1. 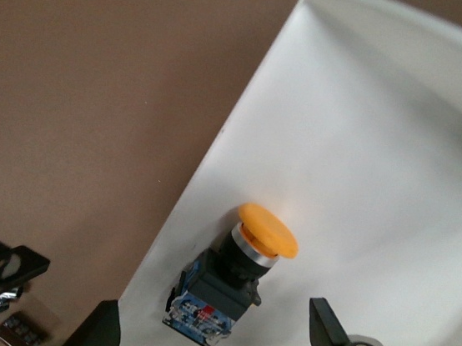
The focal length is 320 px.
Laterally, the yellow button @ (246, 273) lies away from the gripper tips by 1.7 centimetres right.
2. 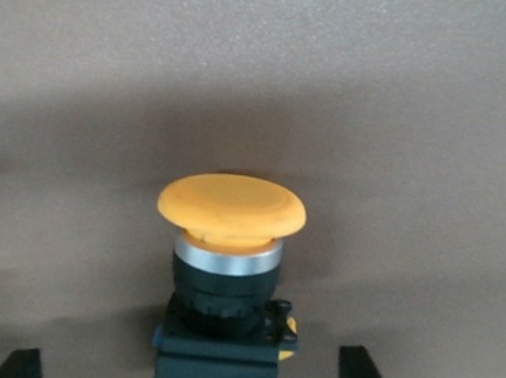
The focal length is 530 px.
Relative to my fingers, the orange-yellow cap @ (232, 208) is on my right.
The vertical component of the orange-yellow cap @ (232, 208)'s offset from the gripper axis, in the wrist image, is 5.1 centimetres up.
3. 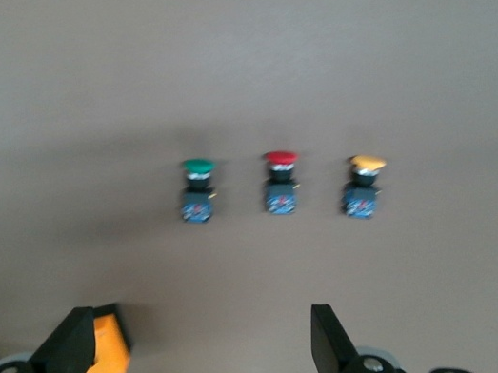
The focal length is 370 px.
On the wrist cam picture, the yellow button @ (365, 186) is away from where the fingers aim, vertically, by 1.1 centimetres up.
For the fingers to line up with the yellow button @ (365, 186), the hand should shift 19.7 centimetres right.
